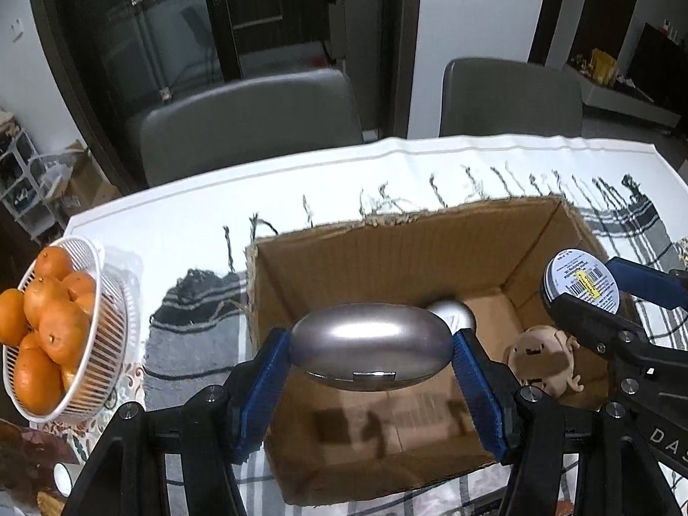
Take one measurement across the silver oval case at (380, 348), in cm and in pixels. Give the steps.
Real size ≈ 5.8 cm
Edges: (289, 348), (453, 348)
Size in the image = 453 − 289 = 164 px
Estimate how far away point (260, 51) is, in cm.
231.0
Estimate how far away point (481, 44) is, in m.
1.053
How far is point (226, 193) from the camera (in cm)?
40.4
